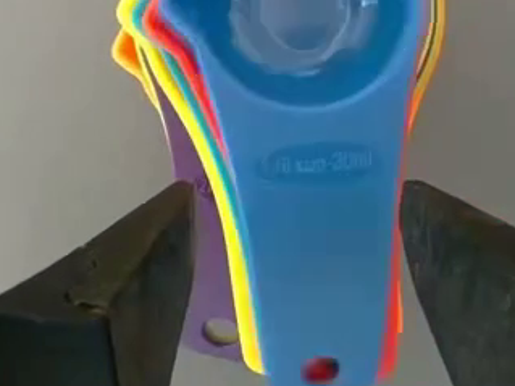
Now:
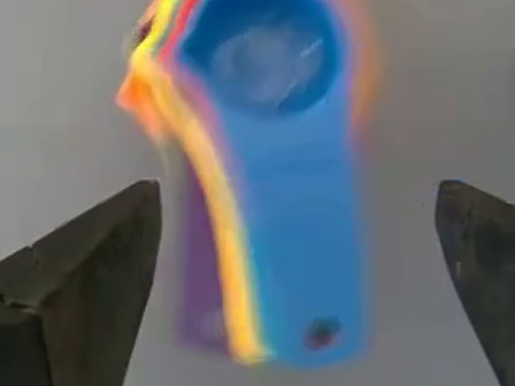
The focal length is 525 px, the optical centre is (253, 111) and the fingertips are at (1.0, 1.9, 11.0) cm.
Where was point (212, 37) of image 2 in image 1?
out of view
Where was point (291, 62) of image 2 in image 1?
[340, 14]
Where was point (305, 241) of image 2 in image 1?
[322, 263]
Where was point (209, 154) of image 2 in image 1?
[207, 148]
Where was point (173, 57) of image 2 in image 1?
[162, 16]
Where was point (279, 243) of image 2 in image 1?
[287, 265]
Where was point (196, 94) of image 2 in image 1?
[188, 71]
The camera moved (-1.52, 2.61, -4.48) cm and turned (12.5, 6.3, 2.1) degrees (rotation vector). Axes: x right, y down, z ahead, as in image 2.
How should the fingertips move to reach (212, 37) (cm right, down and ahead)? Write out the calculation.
Same point in image 1: out of view, so can't triangulate
Depth ≈ 18.4 cm
Right of the camera = (x - centre x) × depth / focal length = (212 - 253) × 18.4 / 525 = -1.4 cm
Down from the camera = (y - centre y) × depth / focal length = (37 - 111) × 18.4 / 525 = -2.6 cm
From the fingertips = (right, down, depth) - fingertips = (-1.4, -2.6, 18.4) - (1.0, 1.9, 11.0) = (-2.4, -4.5, 7.4) cm
Between the fingers? no
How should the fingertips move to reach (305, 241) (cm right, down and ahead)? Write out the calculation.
Same point in image 1: (322, 263)
Lens distortion: small
Corrected for the turn = (322, 263) rotated by (-12.5, -6.3, -2.1) degrees = (276, 394)
Parallax in y = 394 - 241 = 153 px
Pixels from centre = 394 - 111 = 283 px
Depth = (focal length × move down - pixels from centre × move ahead) / parallax = (525 × 2.61 - 283 × (-4.48)) / 153 = (1370.25 - (-1267.84)) / 153 = 2638.09 / 153 = 17.2 cm
Right of the camera = (x - centre x) × depth / focal length = (305 - 253) × 17.2 / 525 = 1.7 cm
Down from the camera = (y - centre y) × depth / focal length = (241 - 111) × 17.2 / 525 = 4.3 cm
From the fingertips = (right, down, depth) - fingertips = (1.7, 4.3, 17.2) - (1.0, 1.9, 11.0) = (0.7, 2.4, 6.2) cm
Between the fingers? no
